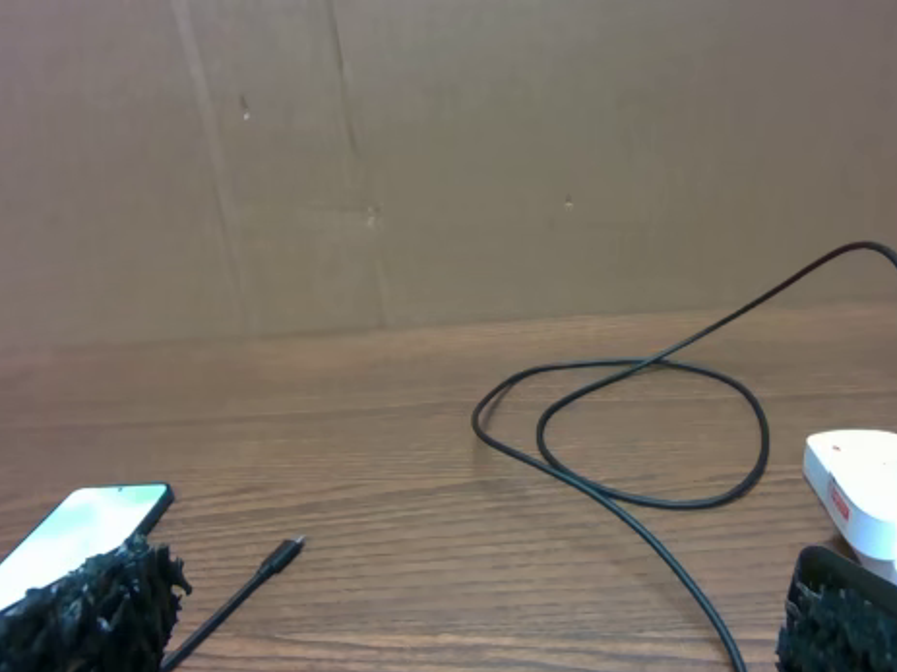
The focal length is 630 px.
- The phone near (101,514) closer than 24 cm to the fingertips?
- no
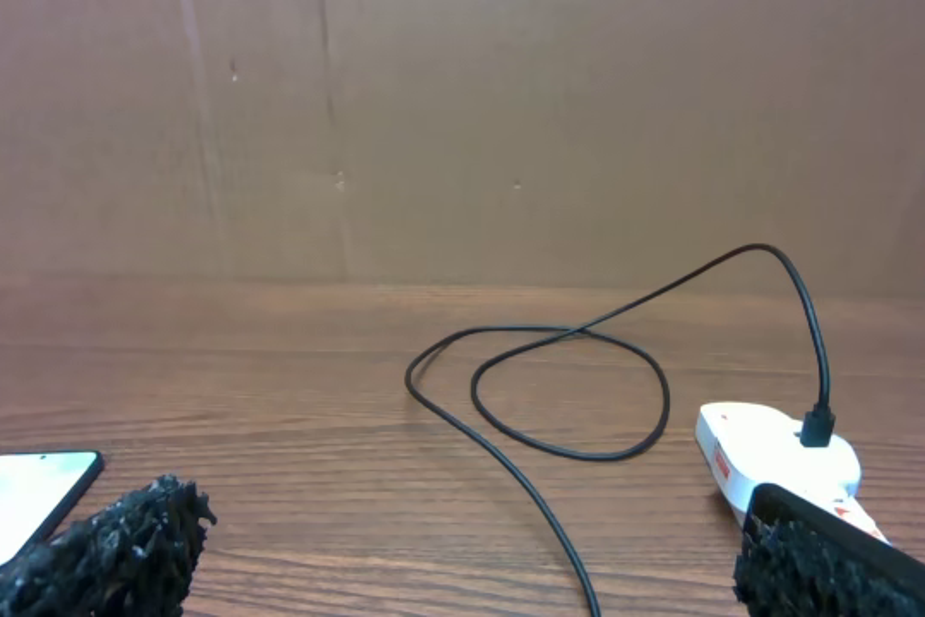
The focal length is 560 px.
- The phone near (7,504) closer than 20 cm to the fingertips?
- no
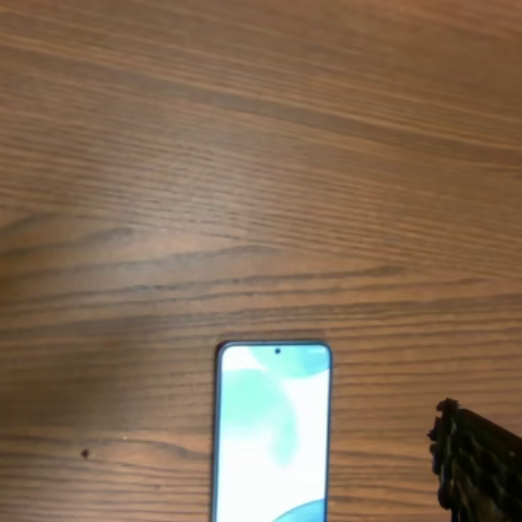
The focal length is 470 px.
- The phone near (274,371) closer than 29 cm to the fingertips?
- yes
